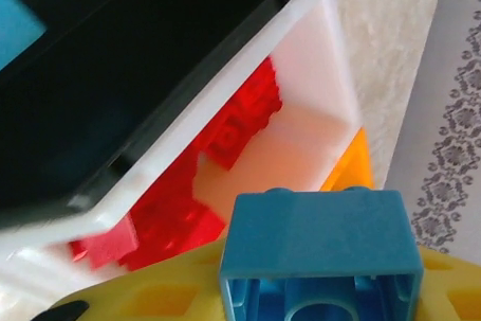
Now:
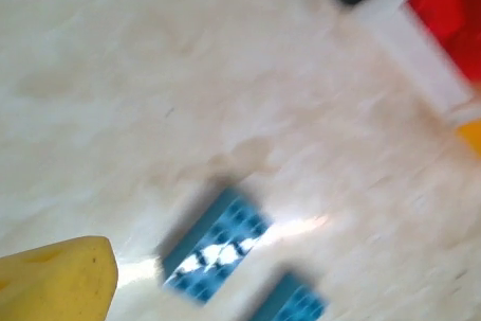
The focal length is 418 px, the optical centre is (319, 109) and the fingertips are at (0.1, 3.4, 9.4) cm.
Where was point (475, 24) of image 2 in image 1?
[165, 233]
